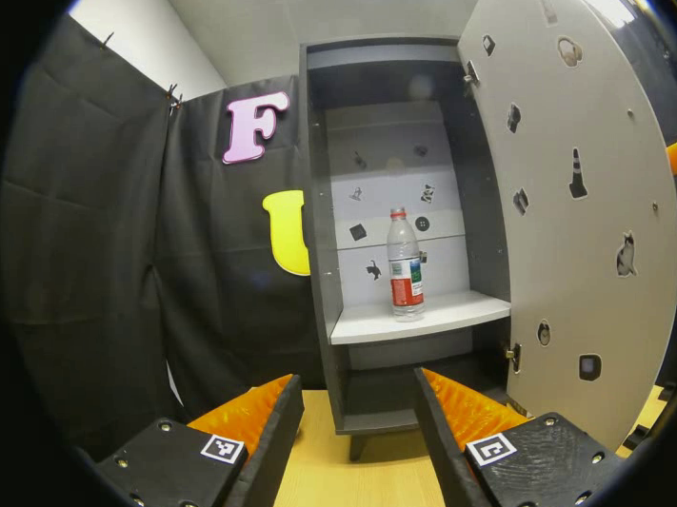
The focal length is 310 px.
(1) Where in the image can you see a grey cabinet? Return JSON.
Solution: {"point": [318, 263]}
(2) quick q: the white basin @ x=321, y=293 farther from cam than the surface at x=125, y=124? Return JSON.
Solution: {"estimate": null}
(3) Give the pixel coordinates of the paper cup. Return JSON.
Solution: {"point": null}
